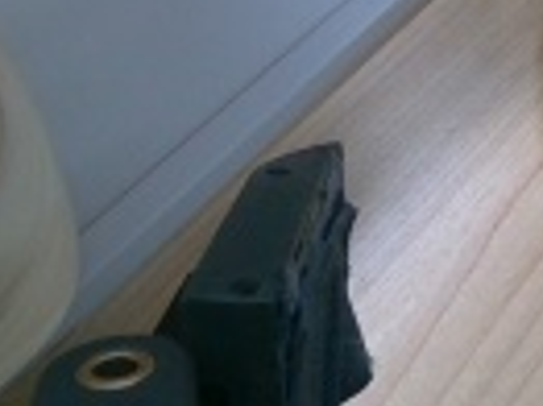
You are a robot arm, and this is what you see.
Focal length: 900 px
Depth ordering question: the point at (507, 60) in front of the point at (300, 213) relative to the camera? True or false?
False.

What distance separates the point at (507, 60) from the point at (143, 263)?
4.6 inches.

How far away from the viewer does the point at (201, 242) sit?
8.5 inches.

